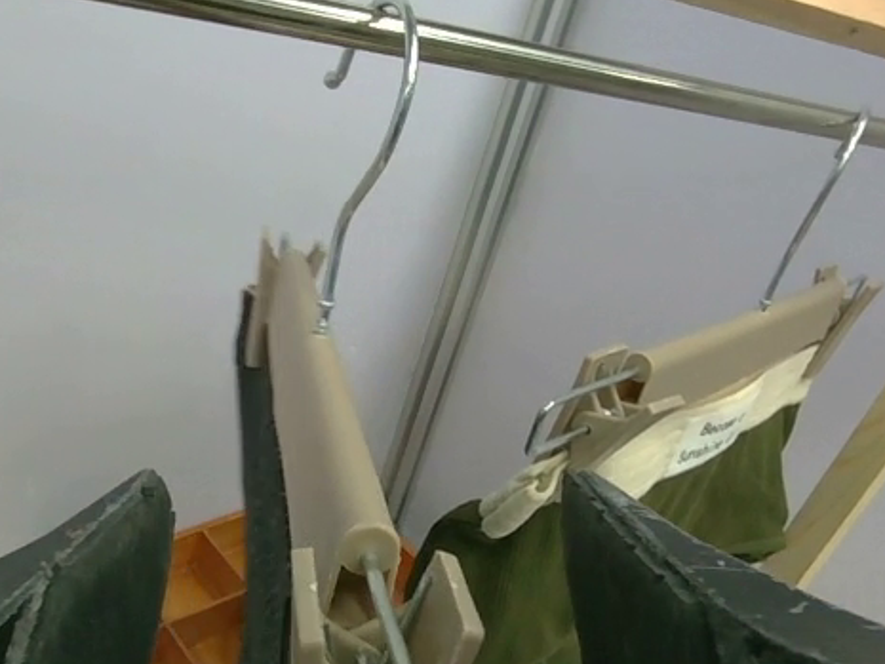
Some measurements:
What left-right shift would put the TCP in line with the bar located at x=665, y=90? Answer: Right 92 mm.
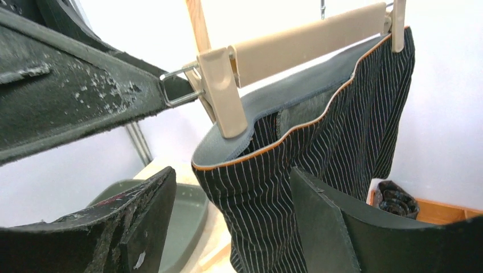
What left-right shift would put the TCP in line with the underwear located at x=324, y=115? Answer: Right 67 mm.
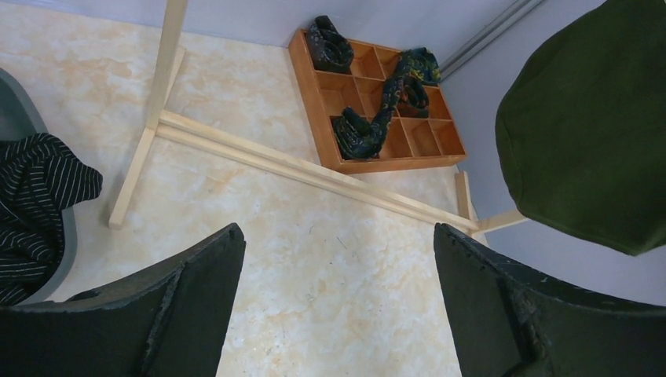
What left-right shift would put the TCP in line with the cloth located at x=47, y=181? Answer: Left 262 mm.
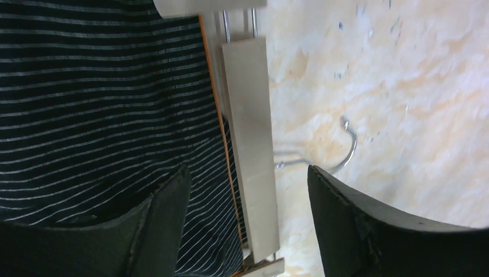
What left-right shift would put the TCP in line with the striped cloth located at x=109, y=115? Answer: Left 68 mm.
